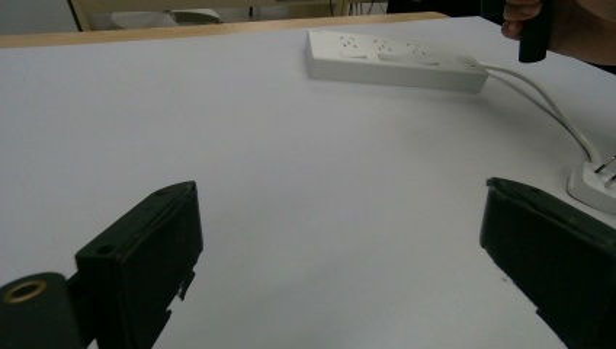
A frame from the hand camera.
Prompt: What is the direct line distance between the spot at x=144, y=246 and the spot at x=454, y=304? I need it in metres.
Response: around 0.174 metres

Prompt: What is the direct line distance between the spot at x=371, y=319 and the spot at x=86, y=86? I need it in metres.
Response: around 0.319 metres

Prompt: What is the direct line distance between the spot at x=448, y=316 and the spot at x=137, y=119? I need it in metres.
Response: around 0.274 metres

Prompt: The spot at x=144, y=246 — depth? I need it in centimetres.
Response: around 6.4 centimetres

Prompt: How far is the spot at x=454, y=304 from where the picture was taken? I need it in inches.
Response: around 7.1 inches

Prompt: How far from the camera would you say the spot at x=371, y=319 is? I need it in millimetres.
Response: around 168 millimetres

